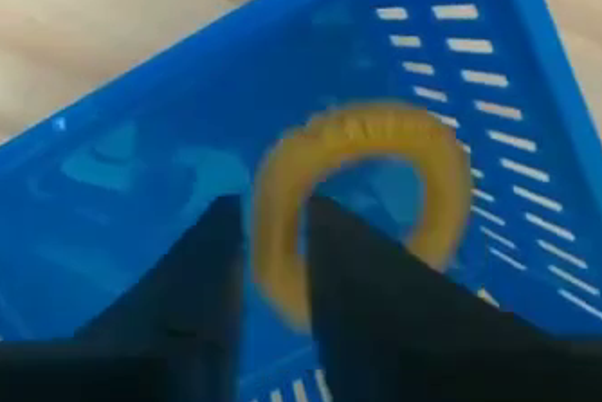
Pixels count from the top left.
### Check: the blue slotted plastic basket seen at (100, 170) lies to the left of the end effector? Return a boolean.
True

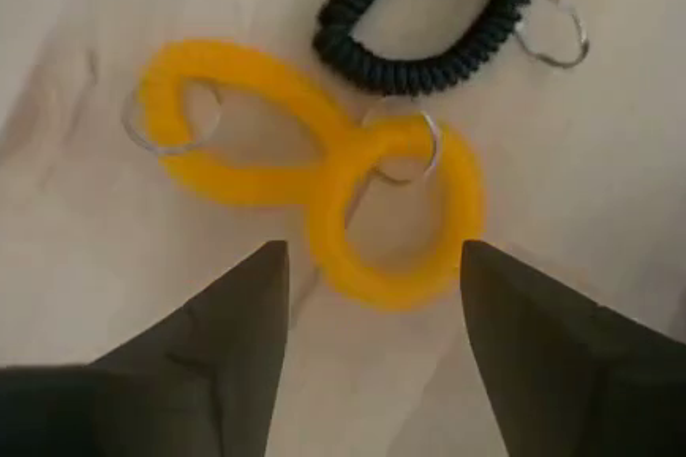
### Check: the black spring keychain lies to the left of the end effector? Return a boolean.
False

